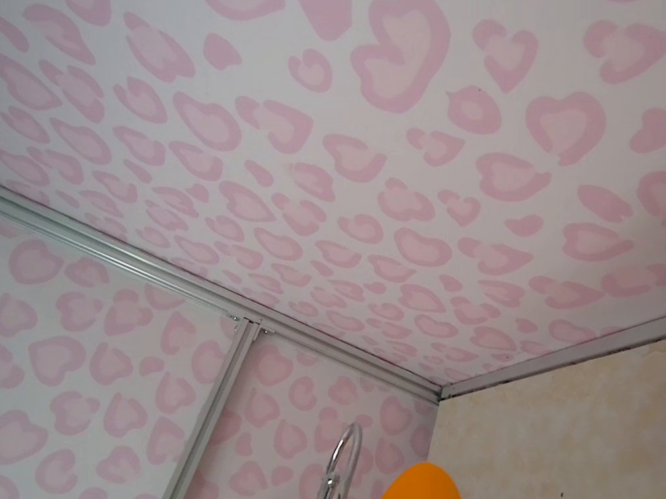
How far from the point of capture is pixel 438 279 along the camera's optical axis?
57.1 cm

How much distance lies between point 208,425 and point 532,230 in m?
0.607

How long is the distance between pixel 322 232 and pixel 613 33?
15.23 inches

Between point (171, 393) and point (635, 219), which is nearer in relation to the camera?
point (635, 219)

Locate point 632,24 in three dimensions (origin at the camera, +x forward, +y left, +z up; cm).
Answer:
(25.8, -18.4, 12.9)

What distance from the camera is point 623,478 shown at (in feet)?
1.269

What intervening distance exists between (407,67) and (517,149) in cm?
11.0

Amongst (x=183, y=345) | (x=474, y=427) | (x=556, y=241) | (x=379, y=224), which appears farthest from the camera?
(x=183, y=345)

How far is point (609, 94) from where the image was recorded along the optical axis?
29.5 centimetres

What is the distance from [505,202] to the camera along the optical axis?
0.414 metres

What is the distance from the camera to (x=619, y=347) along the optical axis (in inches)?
18.84

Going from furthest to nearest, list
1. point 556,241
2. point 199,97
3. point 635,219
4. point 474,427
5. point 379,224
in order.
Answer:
point 474,427
point 379,224
point 199,97
point 556,241
point 635,219

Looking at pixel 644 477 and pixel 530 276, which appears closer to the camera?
pixel 644 477

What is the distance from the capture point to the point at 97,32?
1.545ft

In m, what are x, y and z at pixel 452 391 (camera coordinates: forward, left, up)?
(0.825, -0.236, -0.261)

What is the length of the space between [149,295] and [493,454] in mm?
634

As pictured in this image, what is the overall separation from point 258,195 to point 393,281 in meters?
0.207

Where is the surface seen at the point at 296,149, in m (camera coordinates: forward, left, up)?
(0.483, 0.033, 0.095)

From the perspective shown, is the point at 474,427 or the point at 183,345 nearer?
the point at 474,427

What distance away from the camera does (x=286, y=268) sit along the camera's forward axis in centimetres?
71.0

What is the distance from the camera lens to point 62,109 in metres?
0.596

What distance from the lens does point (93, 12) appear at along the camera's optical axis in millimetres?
453

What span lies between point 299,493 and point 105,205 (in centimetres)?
55.0
